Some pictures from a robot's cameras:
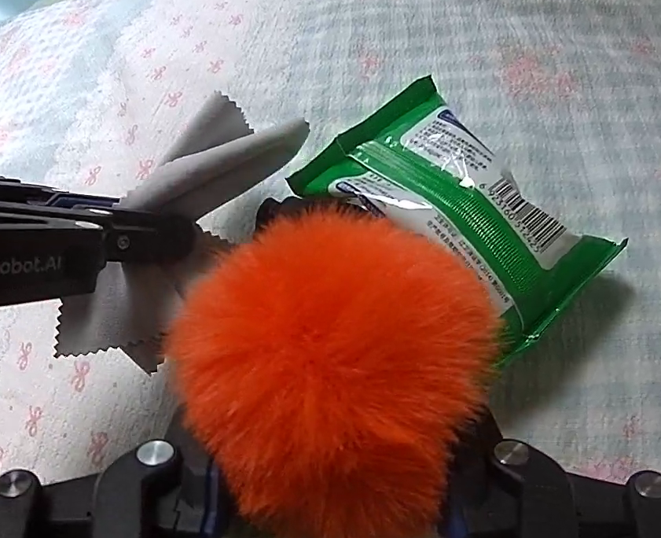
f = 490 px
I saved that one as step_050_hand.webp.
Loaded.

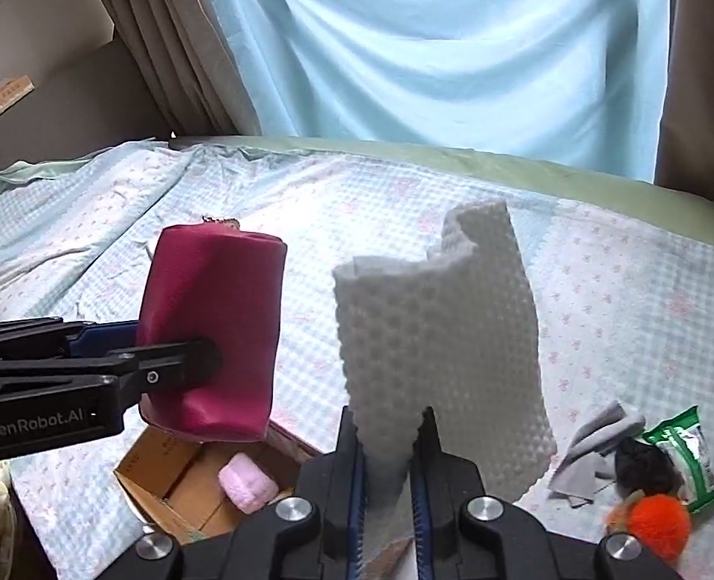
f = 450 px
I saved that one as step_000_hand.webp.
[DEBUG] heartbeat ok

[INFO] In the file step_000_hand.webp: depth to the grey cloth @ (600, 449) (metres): 0.420
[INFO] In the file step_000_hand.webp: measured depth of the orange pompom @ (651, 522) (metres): 0.305
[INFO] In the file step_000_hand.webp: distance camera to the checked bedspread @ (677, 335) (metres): 0.476
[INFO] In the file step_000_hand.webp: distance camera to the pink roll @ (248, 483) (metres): 0.468
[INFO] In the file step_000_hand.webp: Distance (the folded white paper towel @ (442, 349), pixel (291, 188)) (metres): 0.897
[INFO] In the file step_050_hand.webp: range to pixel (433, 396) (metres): 0.077
